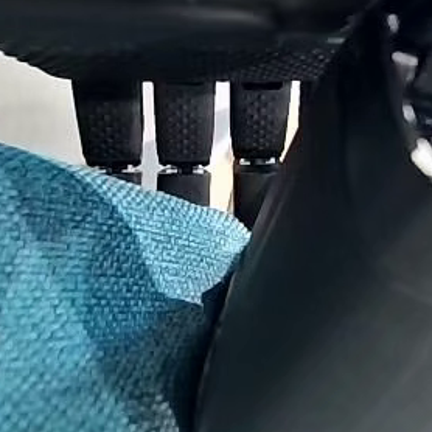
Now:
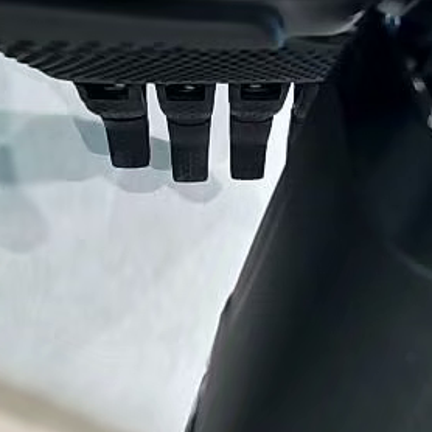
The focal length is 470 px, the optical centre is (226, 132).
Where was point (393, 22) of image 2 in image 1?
on the gripper
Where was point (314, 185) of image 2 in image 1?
on the gripper
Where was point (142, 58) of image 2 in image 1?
on the gripper
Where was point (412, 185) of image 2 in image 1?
on the gripper
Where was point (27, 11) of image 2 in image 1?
on the gripper
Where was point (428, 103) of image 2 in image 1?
on the gripper
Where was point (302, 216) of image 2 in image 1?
on the gripper
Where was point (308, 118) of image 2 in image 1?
on the gripper
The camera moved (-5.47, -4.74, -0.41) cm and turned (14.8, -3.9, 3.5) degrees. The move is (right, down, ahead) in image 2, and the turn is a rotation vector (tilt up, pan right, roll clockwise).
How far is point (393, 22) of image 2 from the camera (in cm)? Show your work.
In image 1: it moves with the camera, so can't triangulate
Depth by eye ~ 5.9 cm
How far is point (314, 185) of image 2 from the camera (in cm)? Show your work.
In image 1: it moves with the camera, so can't triangulate
Depth by eye ~ 6.5 cm
